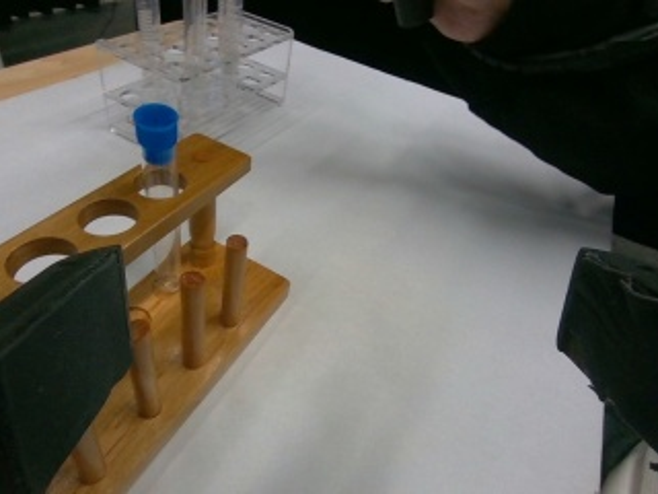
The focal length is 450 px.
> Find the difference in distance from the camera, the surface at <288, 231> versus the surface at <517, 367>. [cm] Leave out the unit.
5.0
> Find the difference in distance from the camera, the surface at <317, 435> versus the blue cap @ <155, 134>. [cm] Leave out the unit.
5.2
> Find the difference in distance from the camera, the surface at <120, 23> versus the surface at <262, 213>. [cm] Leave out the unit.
184.5
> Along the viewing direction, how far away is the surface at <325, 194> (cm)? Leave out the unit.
35.4
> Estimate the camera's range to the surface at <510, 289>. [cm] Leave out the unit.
31.3
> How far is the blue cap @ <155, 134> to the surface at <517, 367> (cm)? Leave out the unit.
23.0
